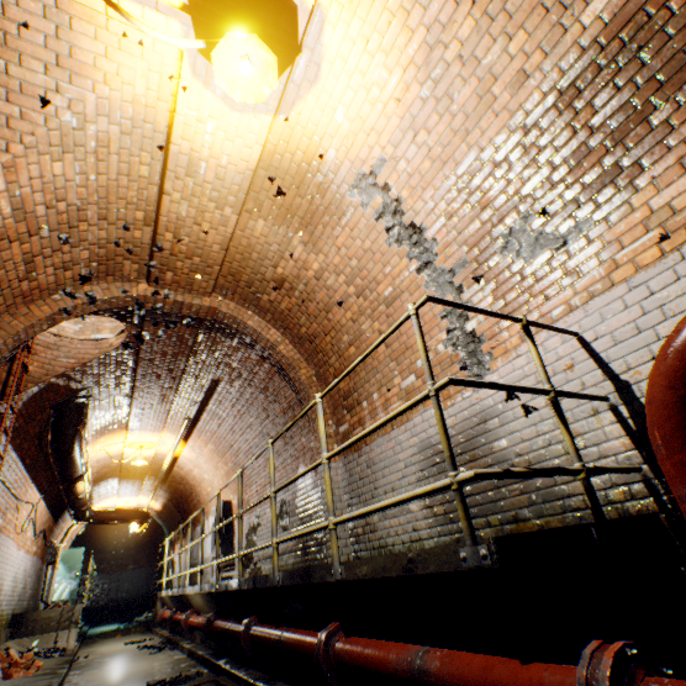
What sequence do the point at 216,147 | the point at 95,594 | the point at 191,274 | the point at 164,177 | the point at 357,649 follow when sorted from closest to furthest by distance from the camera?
the point at 357,649
the point at 216,147
the point at 164,177
the point at 191,274
the point at 95,594

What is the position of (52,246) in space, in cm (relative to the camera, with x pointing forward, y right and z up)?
(440, -313, 103)

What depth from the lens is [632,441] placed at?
7.86 ft

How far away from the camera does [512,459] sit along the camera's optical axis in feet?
10.3

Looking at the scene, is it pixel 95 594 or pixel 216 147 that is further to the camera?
pixel 95 594

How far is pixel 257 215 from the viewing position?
485cm

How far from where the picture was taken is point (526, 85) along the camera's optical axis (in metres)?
3.00

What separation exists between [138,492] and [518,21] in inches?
740

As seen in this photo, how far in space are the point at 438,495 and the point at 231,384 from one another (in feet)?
17.5

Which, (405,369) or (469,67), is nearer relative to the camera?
(469,67)

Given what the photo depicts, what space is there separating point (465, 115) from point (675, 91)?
1418 mm

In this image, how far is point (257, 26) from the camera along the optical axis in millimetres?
3196

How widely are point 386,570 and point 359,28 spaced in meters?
3.97

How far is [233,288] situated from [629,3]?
16.4 ft

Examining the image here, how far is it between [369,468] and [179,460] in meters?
9.67

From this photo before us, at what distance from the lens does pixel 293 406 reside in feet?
22.8

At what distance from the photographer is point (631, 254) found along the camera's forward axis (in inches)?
100

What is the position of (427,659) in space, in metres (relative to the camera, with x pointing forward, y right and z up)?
(1.84, 0.41, -1.54)

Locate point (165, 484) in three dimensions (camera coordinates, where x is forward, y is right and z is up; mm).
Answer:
(15110, -6771, -5455)

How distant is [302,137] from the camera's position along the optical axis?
4.04 meters

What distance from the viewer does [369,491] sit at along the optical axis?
4883 millimetres

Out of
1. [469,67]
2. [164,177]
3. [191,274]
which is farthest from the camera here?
[191,274]

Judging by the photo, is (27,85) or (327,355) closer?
(27,85)
